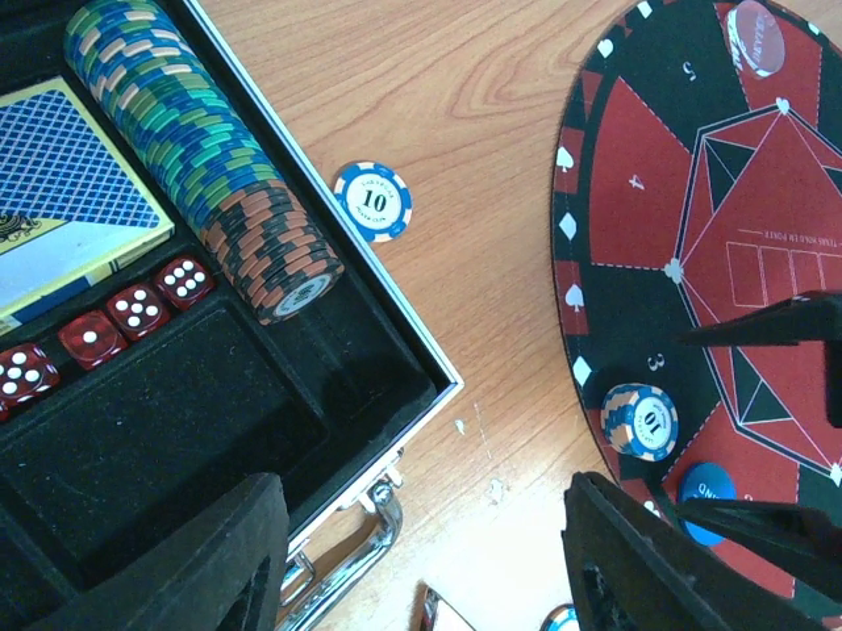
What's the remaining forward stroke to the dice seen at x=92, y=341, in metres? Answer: 0.084 m
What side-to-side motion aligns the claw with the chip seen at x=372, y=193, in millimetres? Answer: Left by 25 mm
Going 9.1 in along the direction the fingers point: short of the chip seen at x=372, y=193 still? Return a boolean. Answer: False
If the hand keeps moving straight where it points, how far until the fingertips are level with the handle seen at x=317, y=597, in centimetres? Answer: 6.9 cm
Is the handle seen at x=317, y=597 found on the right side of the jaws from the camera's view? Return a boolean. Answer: False
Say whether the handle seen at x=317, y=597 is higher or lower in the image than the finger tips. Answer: Lower
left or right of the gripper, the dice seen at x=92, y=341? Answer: Left
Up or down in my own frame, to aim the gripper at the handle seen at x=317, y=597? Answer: Down
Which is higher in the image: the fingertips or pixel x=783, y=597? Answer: The fingertips
